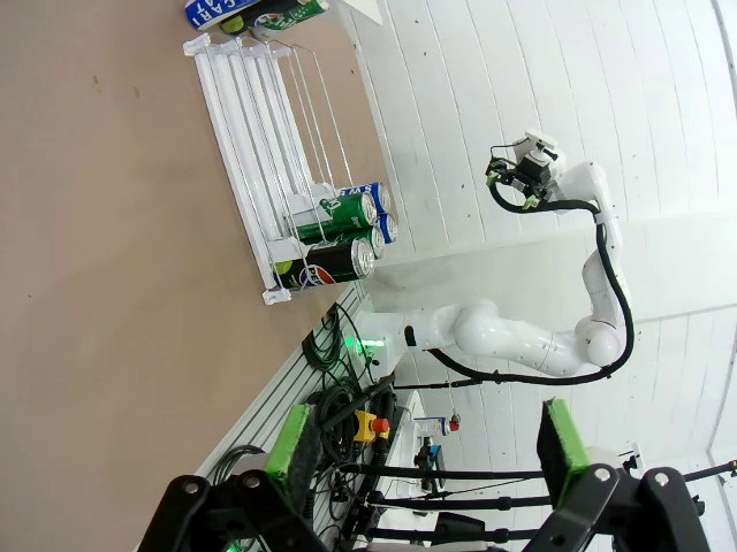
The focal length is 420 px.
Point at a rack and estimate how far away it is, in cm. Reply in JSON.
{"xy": [251, 79], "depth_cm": 57.5}
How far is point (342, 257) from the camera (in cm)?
52.8
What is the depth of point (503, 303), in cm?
206.1
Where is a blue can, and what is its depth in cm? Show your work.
Position in the image: (387, 224)
Opposite edges: (383, 214), (394, 241)
Size in pixels = √((394 − 383)² + (241 − 214)²) = 29 px
Actual size ≈ 4.7 cm
Distance = focal length × actual size ÷ size in pixels = 420 × 4.7 ÷ 29 = 68.1 cm
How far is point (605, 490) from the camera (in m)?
0.082
